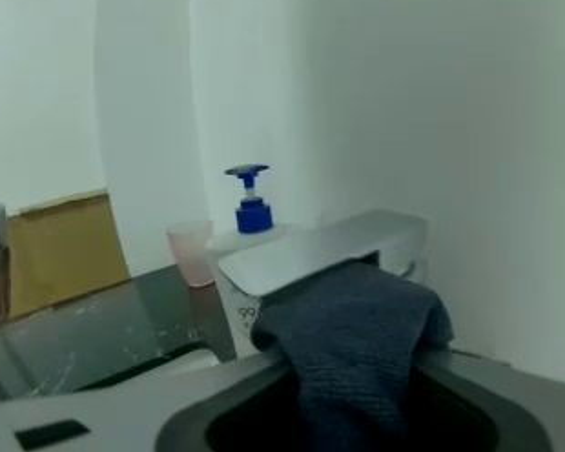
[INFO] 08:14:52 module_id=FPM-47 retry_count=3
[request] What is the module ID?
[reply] The module ID is FPM-47.
[request] Out of point (x=128, y=314) and point (x=483, y=13), which is closer in?
[reply] Point (x=483, y=13) sits closer.
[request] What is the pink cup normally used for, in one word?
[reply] Drinking
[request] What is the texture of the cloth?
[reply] Ribbed, with fine lines
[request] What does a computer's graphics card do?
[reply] It processes and renders images for display on a screen.
[request] What's the distance to the dark blue cloth at (x=345, y=365) from the camera position? A rough figure will do.
[reply] Depth: 80 millimetres.
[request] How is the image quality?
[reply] The photo is rather dim and slightly blurry, with a greenish tint.
[request] Measure the straight-line distance from the dark blue cloth at (x=345, y=365) to point (x=99, y=245). A rough figure will do.
[reply] That's roughly 943 millimetres.
